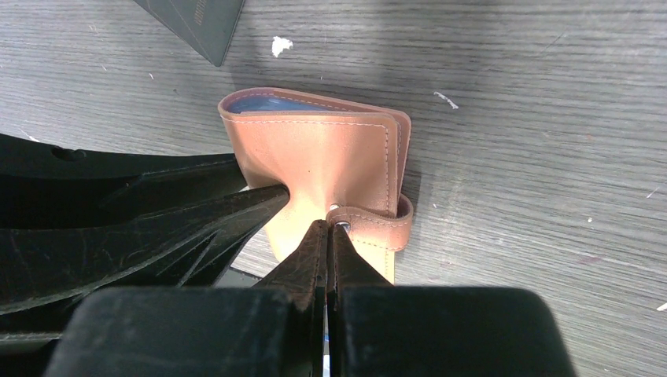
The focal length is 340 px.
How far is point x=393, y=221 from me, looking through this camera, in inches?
Roughly 5.5 inches
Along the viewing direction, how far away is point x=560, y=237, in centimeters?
Roughly 13.5 centimeters
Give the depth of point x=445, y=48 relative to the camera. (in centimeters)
Roughly 10.6 centimeters
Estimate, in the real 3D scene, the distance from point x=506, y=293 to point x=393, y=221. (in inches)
Roughly 4.2 inches
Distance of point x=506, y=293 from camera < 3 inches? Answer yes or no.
Yes
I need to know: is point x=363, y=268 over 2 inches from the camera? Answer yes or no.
Yes
